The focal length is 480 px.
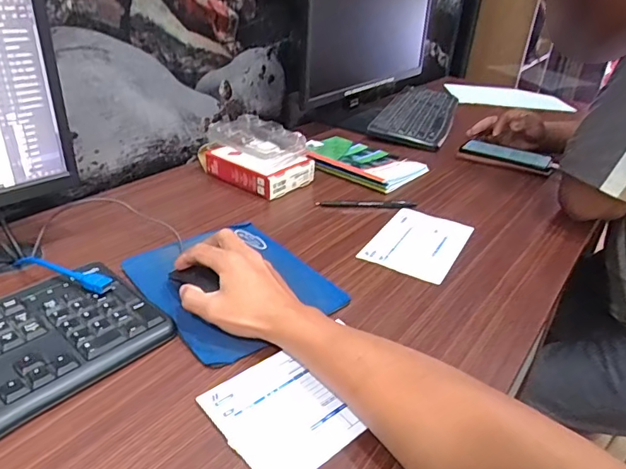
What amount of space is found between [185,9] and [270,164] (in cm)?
29.4

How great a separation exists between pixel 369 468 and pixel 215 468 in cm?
11.1

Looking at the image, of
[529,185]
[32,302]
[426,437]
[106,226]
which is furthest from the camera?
[529,185]

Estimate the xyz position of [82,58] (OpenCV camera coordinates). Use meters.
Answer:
(-0.312, -0.239, 0.658)

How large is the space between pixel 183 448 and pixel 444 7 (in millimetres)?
1552

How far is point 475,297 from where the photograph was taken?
53.2 cm

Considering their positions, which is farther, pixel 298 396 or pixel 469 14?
pixel 469 14

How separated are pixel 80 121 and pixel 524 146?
793mm

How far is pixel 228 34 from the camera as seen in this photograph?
849 mm

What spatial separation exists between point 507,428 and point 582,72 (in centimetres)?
234.1

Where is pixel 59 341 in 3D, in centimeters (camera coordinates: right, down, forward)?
(-21.8, 9.3, 41.7)

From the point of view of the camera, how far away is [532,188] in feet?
2.729

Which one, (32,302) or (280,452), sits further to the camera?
(32,302)

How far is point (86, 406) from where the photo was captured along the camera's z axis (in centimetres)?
37.5

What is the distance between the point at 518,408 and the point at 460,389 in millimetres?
37

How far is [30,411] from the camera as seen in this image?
0.365 metres

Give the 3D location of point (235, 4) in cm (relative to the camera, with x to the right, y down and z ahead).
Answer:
(-13.4, -39.9, 83.9)

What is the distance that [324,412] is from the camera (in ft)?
1.279

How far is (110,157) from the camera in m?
0.747

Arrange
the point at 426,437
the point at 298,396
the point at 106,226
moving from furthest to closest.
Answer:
the point at 106,226 → the point at 298,396 → the point at 426,437

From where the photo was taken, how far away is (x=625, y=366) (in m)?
0.750

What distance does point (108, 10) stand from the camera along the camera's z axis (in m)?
0.668
